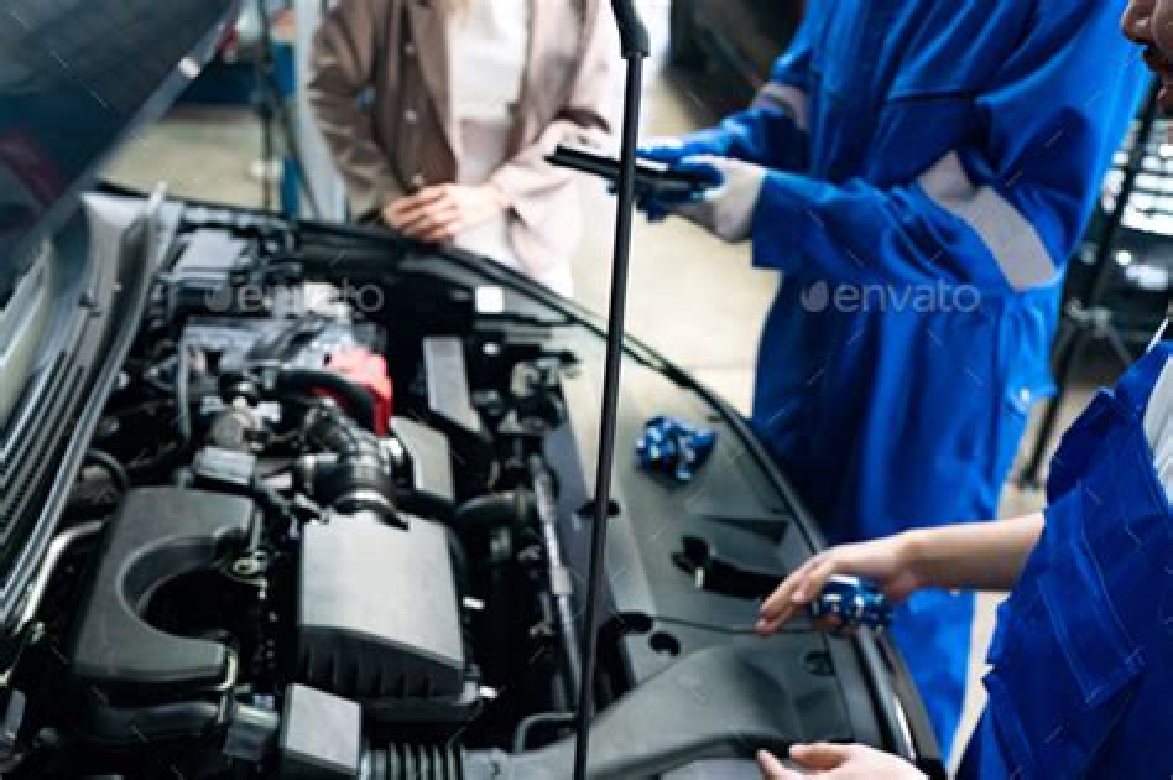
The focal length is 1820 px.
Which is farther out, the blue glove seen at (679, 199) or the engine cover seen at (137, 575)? the blue glove
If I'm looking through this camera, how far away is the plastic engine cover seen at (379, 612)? 2.08 m
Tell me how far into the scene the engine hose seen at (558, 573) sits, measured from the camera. 2.35 m
